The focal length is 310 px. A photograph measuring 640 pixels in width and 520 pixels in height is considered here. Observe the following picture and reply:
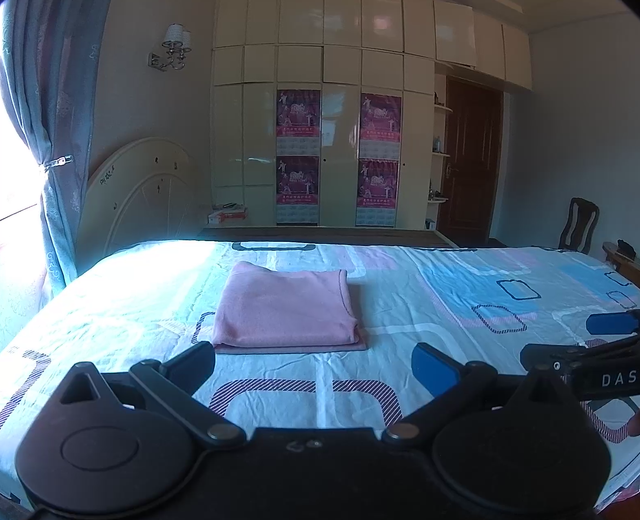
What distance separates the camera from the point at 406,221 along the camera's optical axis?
9.675ft

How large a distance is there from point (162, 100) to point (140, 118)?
1.037 ft

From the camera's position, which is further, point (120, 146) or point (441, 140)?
point (441, 140)

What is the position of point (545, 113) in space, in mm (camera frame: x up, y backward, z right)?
(1607, -2326, 2440)

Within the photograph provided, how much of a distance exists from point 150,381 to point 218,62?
2940mm

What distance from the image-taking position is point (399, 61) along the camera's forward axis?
2.35 metres

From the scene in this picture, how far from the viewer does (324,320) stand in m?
0.52

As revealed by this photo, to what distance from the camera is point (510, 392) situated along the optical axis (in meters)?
0.08

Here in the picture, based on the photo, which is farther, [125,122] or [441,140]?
[441,140]

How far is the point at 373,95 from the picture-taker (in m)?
2.47

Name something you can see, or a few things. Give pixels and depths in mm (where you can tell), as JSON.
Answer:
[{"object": "tied-back grey-blue patterned curtain", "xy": [56, 138]}, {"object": "two-shade wall lamp", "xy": [172, 49], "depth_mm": 1232}, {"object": "dark brown panelled door", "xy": [470, 163], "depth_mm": 3225}, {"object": "neat flat rectangle", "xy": [285, 310], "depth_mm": 532}, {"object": "dark wooden chair", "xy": [579, 224]}, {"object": "lightly wrinkled cotton bedsheet", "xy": [403, 305], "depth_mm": 621}]

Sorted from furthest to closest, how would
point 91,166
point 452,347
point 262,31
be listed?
point 262,31, point 91,166, point 452,347

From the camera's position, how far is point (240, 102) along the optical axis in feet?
7.87

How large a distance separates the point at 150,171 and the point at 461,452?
5.486 feet

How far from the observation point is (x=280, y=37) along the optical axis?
2186 millimetres

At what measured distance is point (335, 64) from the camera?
7.663ft

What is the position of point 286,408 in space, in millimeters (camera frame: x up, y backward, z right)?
(-192, -362, -43)

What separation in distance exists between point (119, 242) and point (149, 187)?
39.4cm
